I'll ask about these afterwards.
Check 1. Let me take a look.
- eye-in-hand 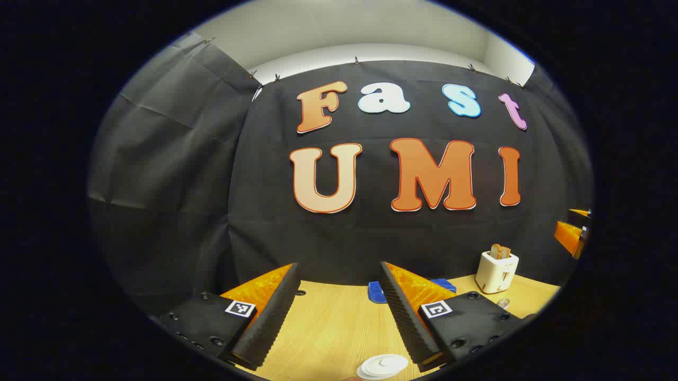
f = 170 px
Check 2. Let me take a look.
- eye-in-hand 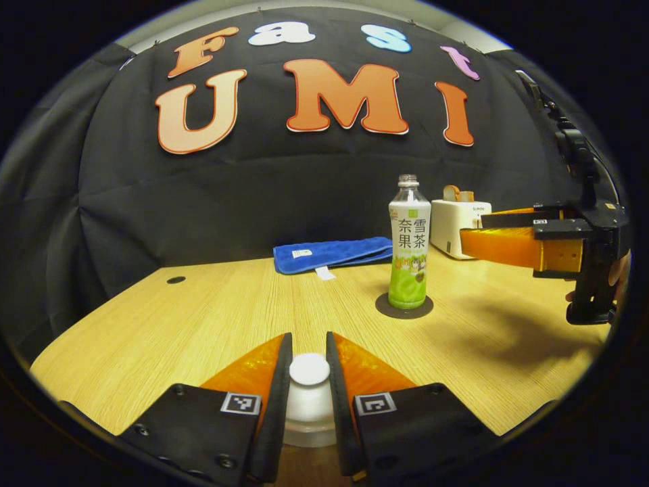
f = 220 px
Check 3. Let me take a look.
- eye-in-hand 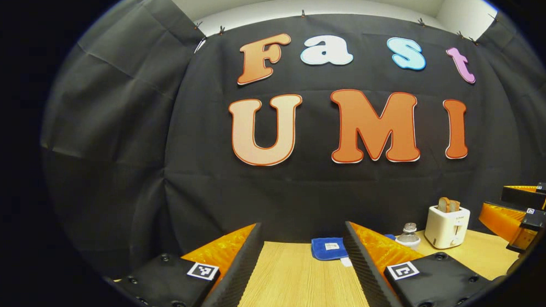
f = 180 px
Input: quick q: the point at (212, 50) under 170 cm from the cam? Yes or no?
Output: yes
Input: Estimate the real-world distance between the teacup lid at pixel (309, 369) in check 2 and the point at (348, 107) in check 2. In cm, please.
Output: 67.7 cm
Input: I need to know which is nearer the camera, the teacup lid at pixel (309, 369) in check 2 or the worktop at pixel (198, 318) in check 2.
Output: the teacup lid
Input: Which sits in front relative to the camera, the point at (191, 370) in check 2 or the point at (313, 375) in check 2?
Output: the point at (313, 375) in check 2
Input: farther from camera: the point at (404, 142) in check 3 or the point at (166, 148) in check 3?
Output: the point at (166, 148) in check 3
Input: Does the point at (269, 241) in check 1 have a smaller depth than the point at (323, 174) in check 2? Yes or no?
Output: no
